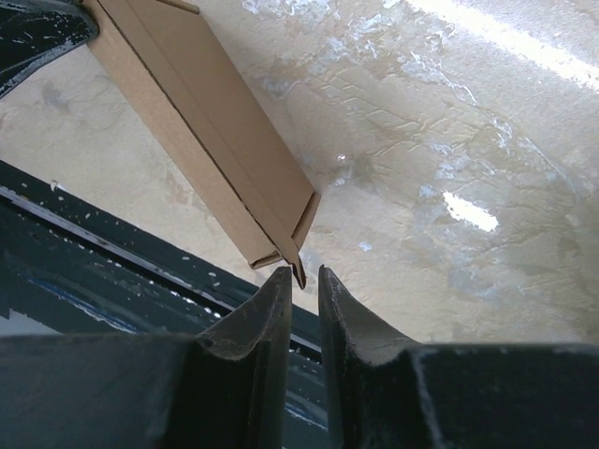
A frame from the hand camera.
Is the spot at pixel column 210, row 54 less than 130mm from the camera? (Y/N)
N
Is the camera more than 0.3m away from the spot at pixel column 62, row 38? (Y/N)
N
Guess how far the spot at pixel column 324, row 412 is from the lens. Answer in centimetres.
It's about 31.8cm away.
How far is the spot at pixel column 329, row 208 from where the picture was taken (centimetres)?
It's 24.4cm away.
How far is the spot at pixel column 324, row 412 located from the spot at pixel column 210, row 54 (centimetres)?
Around 28.8cm.
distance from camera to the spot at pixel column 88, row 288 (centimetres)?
Its depth is about 32.0cm.
